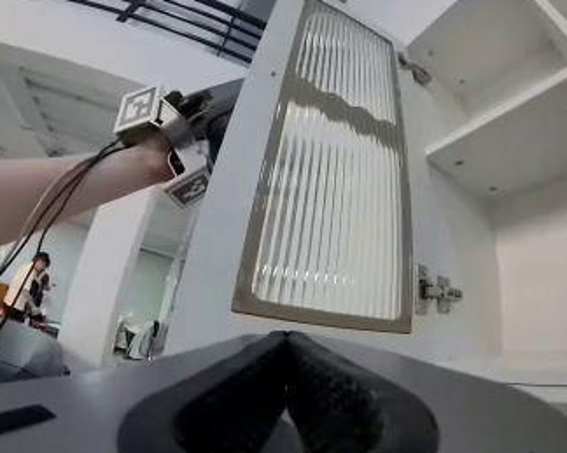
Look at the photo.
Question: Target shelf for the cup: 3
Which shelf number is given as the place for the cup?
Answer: The cup should go on shelf 3.

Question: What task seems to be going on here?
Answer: Opening or closing a cabinet

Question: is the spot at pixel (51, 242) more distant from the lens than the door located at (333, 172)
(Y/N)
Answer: Y

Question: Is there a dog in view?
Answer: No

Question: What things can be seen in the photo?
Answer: Cabinet door, hinges, shelves, an arm, cables, black-and-white markers, gripper, a person in the background

